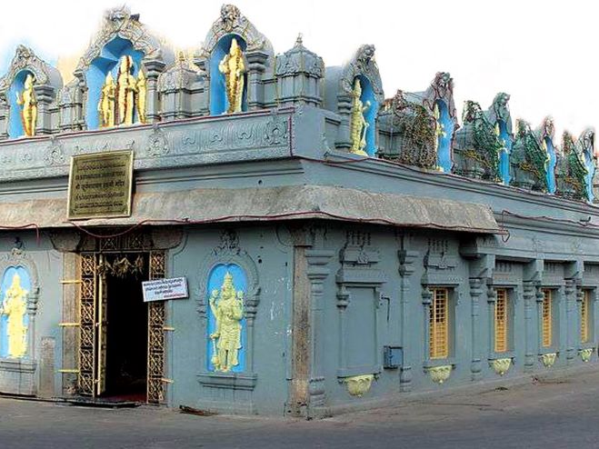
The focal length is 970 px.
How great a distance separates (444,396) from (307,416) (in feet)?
15.1

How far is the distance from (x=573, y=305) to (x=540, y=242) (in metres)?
3.14

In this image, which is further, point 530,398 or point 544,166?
point 544,166

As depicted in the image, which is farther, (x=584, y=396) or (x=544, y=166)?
(x=544, y=166)

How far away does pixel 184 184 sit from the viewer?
16.2 metres

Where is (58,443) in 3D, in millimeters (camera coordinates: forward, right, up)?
(12247, -3033, -2752)

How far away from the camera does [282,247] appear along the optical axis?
15.2 meters

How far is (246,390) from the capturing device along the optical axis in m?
15.3

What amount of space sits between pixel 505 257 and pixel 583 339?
664 centimetres

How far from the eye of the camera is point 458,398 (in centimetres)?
1831

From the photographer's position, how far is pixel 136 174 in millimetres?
16741

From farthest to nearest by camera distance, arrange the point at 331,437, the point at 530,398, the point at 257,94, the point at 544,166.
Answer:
the point at 544,166, the point at 530,398, the point at 257,94, the point at 331,437

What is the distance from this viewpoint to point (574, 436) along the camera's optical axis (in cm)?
1314

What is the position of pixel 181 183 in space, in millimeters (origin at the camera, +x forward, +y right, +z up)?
(16280, -1975, 691)

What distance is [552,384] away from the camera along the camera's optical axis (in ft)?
71.4

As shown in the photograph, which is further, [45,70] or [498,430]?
[45,70]

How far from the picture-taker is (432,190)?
18539 mm

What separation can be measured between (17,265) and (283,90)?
6.57 metres

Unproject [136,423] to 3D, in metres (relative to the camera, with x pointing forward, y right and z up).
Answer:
(14.34, -2.40, -2.93)

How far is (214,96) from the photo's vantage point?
1621 cm

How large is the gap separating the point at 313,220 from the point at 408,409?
12.7 ft

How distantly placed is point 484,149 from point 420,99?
7.95 feet

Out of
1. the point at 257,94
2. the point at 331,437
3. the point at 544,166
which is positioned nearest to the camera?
the point at 331,437
